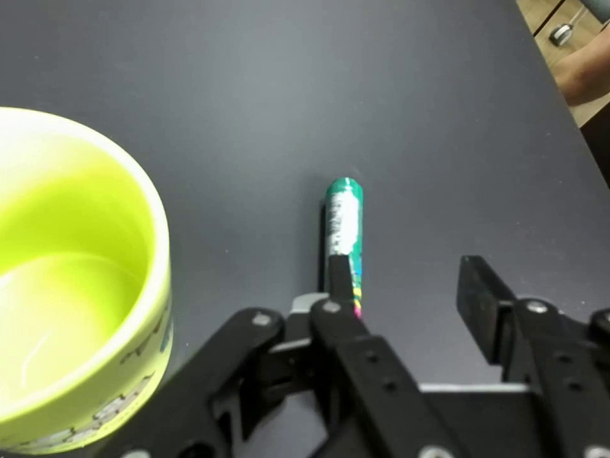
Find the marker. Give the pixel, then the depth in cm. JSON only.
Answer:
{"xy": [343, 216], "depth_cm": 23.5}

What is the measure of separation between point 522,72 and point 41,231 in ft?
1.109

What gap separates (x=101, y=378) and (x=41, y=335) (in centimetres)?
8.5

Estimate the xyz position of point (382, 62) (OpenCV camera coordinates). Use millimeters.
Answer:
(54, -116, 322)

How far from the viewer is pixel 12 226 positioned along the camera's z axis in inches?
7.12

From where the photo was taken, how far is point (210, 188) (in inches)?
9.70

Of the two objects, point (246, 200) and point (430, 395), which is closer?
point (430, 395)

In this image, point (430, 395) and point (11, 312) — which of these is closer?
point (430, 395)

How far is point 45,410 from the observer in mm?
120

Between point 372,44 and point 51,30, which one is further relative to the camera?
point 372,44

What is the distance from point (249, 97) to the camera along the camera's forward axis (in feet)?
0.921

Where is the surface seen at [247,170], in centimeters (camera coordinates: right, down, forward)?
(-3.1, -3.2, 25.6)

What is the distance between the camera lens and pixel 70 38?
27.2cm

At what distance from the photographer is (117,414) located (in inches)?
6.63

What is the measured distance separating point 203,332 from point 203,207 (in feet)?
0.213

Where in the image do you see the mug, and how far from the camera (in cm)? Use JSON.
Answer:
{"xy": [74, 229], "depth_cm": 19.2}

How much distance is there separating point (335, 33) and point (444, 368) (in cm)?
23.2

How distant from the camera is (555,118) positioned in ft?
1.102

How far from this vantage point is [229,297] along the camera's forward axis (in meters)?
0.222
